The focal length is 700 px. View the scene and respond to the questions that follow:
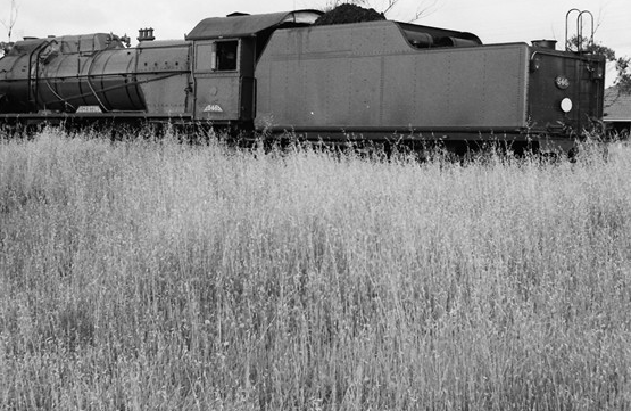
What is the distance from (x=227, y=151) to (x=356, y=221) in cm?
581

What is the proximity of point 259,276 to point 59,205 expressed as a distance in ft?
11.8

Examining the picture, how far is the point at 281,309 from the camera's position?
421 cm

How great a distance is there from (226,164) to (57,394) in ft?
20.6

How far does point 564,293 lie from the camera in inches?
172

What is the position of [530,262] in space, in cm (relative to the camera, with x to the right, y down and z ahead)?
(153, 40, 497)

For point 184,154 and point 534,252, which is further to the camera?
point 184,154

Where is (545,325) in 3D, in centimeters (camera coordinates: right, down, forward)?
(129, 67, 392)

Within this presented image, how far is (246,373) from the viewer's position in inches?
131

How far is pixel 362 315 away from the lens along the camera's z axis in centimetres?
423

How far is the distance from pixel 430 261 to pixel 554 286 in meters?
0.99

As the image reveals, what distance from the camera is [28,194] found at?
8.52 metres

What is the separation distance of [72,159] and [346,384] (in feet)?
26.6

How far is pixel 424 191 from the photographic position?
7.40 metres

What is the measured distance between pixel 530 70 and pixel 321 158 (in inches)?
132

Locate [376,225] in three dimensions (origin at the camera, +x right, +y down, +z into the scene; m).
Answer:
(0.51, 0.17, 5.76)

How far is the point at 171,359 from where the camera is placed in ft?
11.9

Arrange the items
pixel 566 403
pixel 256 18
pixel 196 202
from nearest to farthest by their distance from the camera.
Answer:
pixel 566 403
pixel 196 202
pixel 256 18

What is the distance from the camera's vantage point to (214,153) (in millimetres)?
10986

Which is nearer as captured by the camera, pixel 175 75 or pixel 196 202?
pixel 196 202

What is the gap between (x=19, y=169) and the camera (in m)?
9.56

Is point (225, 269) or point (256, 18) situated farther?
point (256, 18)

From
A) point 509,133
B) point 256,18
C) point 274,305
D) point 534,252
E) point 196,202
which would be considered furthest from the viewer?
point 256,18
